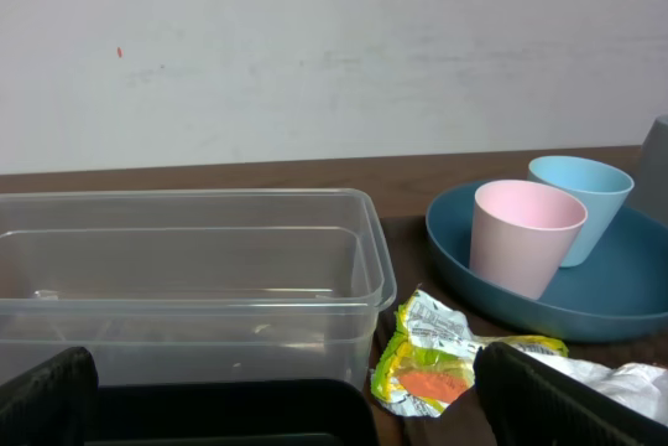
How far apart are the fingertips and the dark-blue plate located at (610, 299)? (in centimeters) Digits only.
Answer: 35.5
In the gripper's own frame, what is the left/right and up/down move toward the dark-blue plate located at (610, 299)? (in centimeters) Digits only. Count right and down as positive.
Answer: 26.6, 12.7
